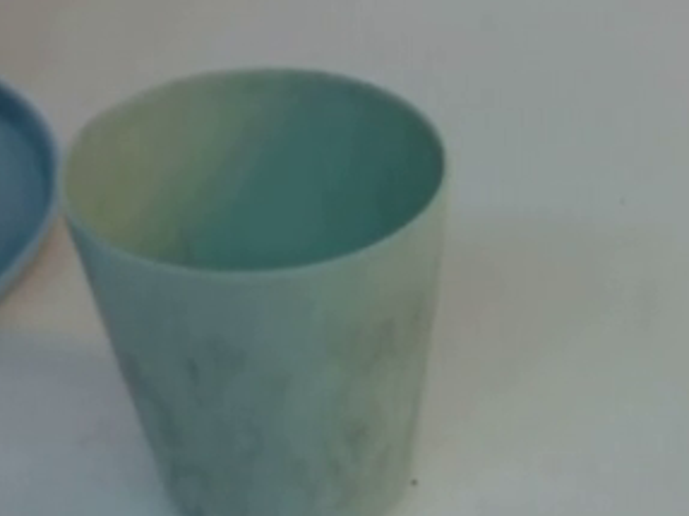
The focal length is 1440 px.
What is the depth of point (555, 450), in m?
0.356
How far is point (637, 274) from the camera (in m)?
0.415
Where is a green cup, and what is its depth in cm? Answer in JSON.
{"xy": [258, 210], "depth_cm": 33.6}
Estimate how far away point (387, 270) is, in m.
0.282
